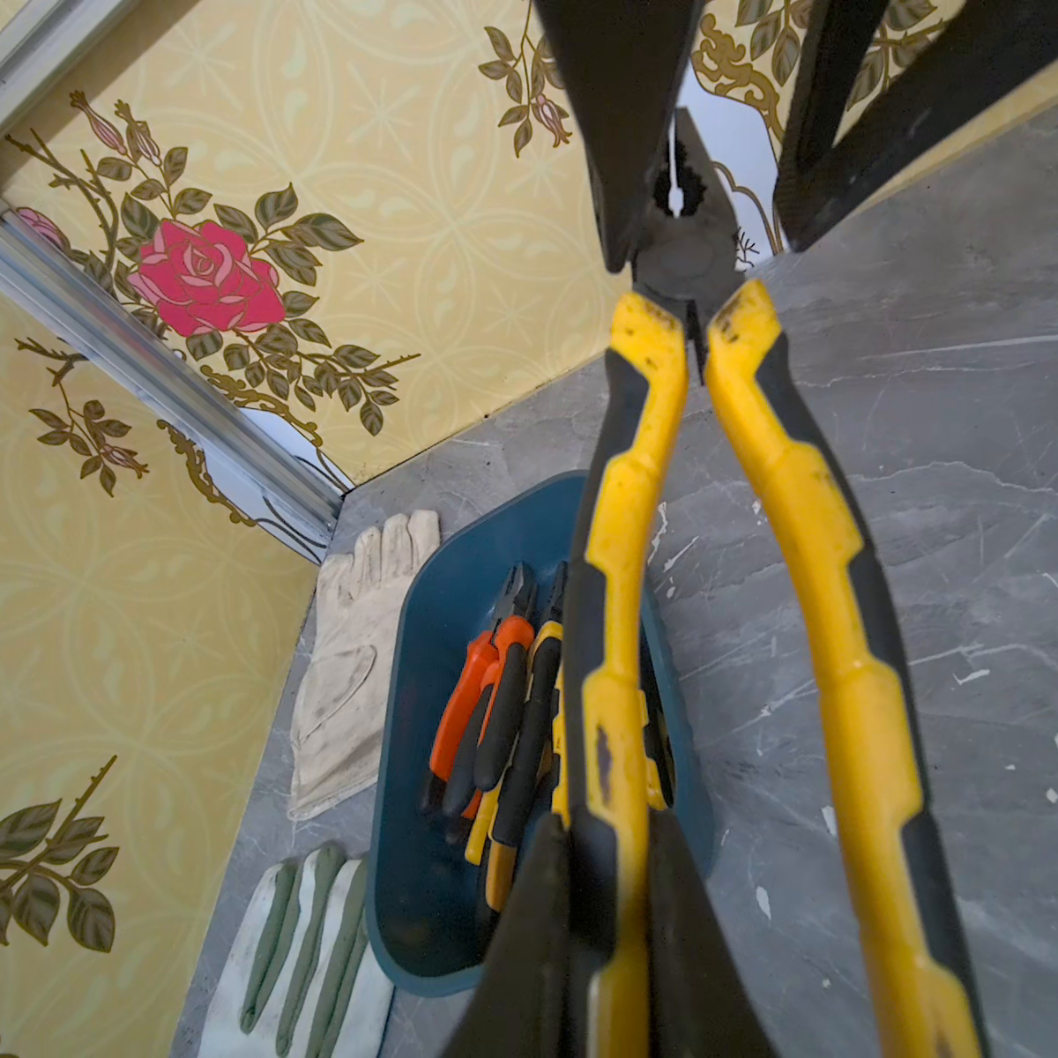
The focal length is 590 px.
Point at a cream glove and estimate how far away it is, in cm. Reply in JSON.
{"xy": [364, 582], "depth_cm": 54.6}
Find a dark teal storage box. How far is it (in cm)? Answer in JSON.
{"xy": [423, 883], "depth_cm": 29.1}
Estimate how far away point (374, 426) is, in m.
0.671
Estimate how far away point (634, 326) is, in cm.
9.7
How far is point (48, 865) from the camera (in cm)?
39.5
